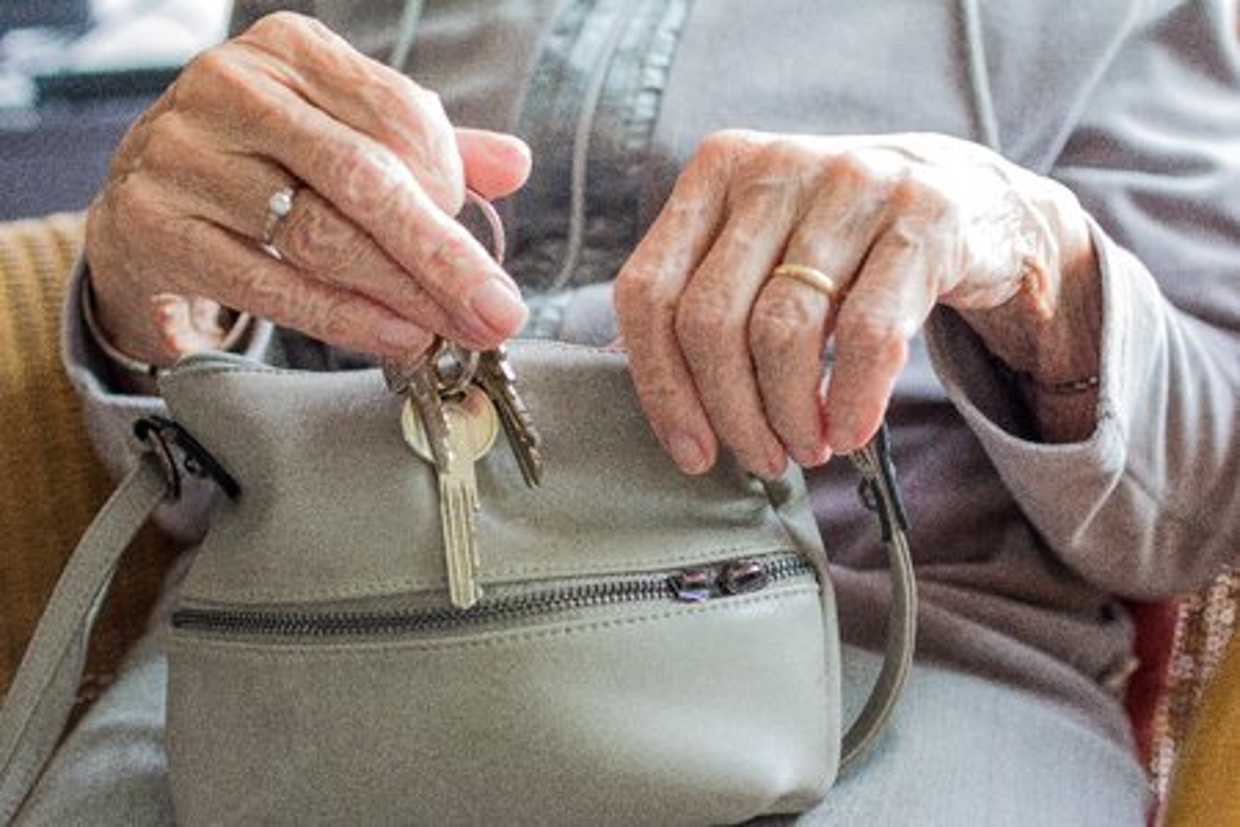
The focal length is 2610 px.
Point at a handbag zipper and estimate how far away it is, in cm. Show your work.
Position in the image: (508, 605)
Endpoints: (177, 627), (811, 572)
Size in the image = sqrt((811 - 177)^2 + (627 - 572)^2) = 636 px
Real size: about 15.7 cm
Distance = focal length * real size / size in the image = 2610 * 15.7 / 636 = 64.4 cm
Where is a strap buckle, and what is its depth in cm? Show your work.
Position in the image: (880, 483)
Endpoints: (872, 439), (888, 541)
Size in the image = sqrt((888 - 872)^2 + (541 - 439)^2) = 103 px
Real size: about 2.6 cm
Distance = focal length * real size / size in the image = 2610 * 2.6 / 103 = 65.9 cm
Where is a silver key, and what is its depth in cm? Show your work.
Position in the image: (458, 483)
Endpoints: (461, 607), (467, 390)
Size in the image = sqrt((467 - 461)^2 + (607 - 390)^2) = 217 px
Real size: about 5.3 cm
Distance = focal length * real size / size in the image = 2610 * 5.3 / 217 = 63.7 cm
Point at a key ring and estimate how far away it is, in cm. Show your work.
Position in the image: (445, 351)
Endpoints: (436, 384), (494, 208)
Size in the image = sqrt((494 - 436)^2 + (384 - 208)^2) = 185 px
Real size: about 4.6 cm
Distance = focal length * real size / size in the image = 2610 * 4.6 / 185 = 64.9 cm
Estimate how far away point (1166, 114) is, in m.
0.76
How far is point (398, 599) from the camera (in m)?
0.64
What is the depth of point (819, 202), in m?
0.63
